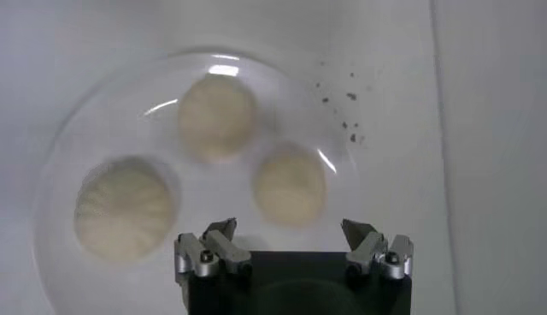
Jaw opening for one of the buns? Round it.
About 9 centimetres.
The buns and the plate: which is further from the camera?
The buns.
